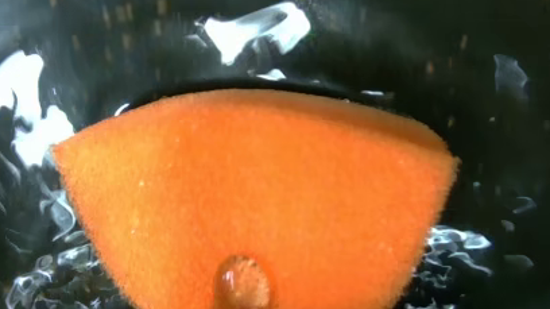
- How far does the camera sit from the point at column 15, row 308 (mm)? Answer in JSON.
- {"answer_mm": 100}
- I'd like the distance from the camera to the point at column 14, row 111. Measure in mm. Answer in JSON.
- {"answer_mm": 87}
- What distance separates the point at column 231, row 73 from the camera (mm)? Answer in JSON.
- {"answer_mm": 85}
- What is the distance between the camera and the point at column 417, row 196 (mm)? Answer in JSON.
- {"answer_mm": 77}
- dist the point at column 231, row 73 to the point at column 14, row 111 (mm)? Answer in JSON.
- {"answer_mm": 45}
- 120 millimeters — is the point at column 522, row 57 closer than that to the camera? Answer in JSON.
- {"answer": true}
- What is the depth value of the point at column 422, row 112 (mm)? Answer in JSON.
- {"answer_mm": 88}
- Does the gap between the lens and the point at column 136, row 192 exceed 34 millimeters? Answer in JSON.
- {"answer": true}
